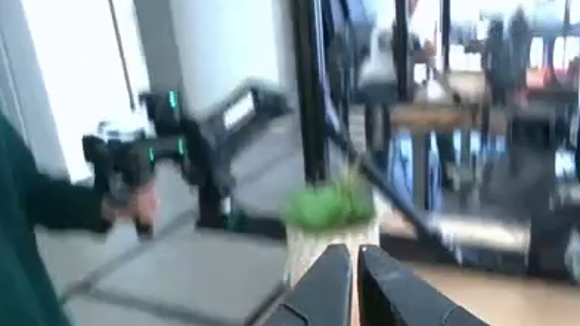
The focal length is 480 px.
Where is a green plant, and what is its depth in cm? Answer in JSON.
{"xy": [329, 207], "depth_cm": 66.3}
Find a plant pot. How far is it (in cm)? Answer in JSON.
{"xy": [307, 244], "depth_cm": 66.0}
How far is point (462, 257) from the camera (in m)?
0.764
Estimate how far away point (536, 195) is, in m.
0.506
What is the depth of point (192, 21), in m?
4.159
